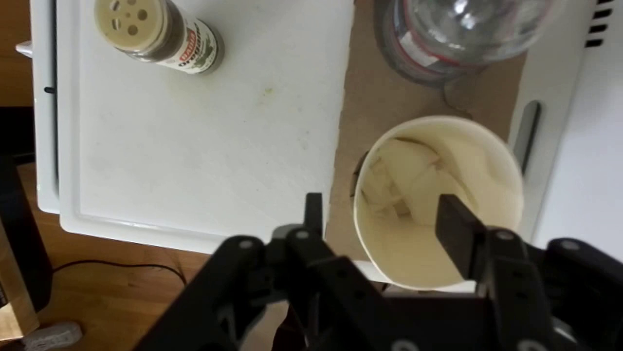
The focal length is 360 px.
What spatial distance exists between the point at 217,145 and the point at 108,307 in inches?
55.88

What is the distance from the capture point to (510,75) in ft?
0.693

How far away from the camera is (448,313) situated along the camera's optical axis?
90mm

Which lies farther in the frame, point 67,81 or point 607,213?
point 67,81

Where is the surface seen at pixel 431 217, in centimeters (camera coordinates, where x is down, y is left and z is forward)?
(2.7, -7.9, 23.9)

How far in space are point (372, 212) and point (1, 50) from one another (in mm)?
1458

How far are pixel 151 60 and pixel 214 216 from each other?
0.155 m

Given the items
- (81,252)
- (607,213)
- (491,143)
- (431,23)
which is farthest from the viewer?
(81,252)

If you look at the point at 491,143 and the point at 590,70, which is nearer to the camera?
the point at 491,143

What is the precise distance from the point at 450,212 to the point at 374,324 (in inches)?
3.67

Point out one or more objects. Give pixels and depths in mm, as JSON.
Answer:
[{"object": "holder", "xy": [500, 163], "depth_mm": 179}, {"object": "cup", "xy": [413, 256], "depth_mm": 211}]

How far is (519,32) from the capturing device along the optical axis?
0.134 metres

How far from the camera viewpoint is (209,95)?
12.29 inches

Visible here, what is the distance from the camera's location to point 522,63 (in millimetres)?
209

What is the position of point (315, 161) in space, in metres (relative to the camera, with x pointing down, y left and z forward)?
(-0.013, -0.002, 0.315)

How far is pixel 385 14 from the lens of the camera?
0.685 ft

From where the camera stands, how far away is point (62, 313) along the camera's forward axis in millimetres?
1437

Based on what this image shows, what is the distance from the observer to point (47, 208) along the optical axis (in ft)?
1.294
